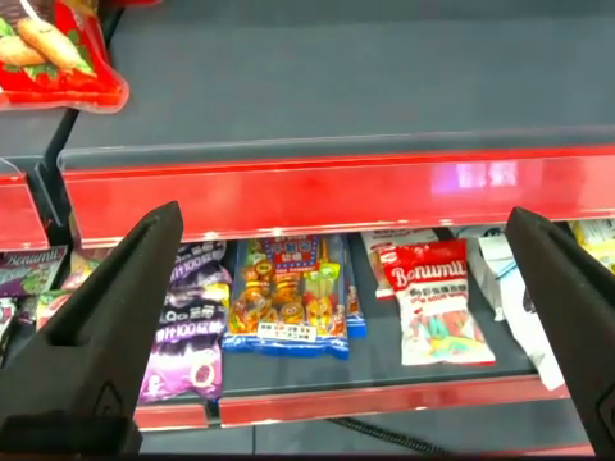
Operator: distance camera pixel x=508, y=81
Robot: 244 mm
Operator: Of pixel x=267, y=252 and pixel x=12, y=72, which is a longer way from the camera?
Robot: pixel x=267, y=252
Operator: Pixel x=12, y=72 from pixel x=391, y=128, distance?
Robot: 207 mm
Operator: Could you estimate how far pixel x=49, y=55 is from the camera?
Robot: 226 mm
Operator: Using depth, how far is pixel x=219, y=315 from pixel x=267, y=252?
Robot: 89 mm
